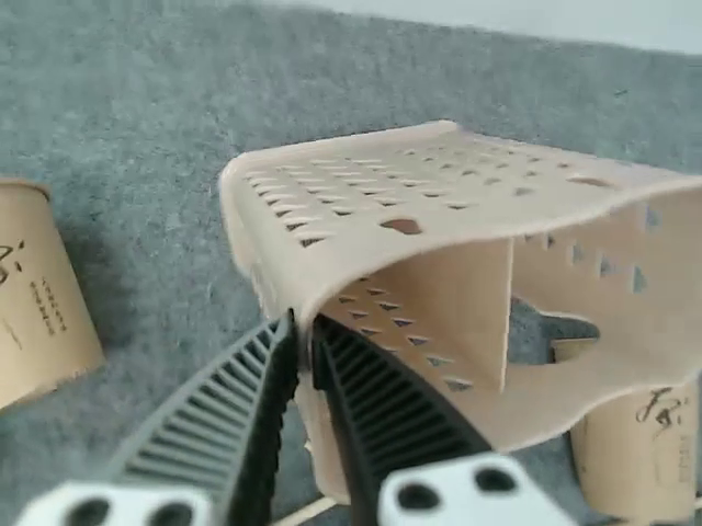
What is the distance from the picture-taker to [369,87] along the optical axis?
332 millimetres

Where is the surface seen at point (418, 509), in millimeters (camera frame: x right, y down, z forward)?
(10, 36, 74)

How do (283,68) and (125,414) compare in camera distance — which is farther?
(283,68)

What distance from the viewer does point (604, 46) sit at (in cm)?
38.2

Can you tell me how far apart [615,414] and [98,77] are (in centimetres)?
36.1

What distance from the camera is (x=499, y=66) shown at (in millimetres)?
359

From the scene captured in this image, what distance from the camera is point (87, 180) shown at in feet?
0.919

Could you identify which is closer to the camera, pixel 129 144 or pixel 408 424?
pixel 408 424

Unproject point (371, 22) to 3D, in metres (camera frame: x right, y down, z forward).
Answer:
(0.015, -0.169, 0.344)

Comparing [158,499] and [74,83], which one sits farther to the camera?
[74,83]

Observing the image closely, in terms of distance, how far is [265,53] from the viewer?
0.322 meters

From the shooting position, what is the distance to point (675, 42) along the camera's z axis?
15.04 inches

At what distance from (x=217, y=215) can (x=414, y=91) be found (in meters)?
0.160

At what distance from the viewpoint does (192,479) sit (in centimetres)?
8.1

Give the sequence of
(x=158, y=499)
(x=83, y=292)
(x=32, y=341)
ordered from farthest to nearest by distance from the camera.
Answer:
(x=83, y=292), (x=32, y=341), (x=158, y=499)

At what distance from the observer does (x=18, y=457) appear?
23.2cm

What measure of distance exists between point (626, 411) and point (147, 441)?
0.277 metres

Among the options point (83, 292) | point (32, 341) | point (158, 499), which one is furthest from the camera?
point (83, 292)

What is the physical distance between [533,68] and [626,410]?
242mm

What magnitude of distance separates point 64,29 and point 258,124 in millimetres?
132

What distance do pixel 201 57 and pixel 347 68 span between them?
94mm

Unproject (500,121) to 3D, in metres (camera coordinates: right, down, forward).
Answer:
(0.107, -0.102, 0.349)

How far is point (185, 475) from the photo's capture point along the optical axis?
0.081 metres
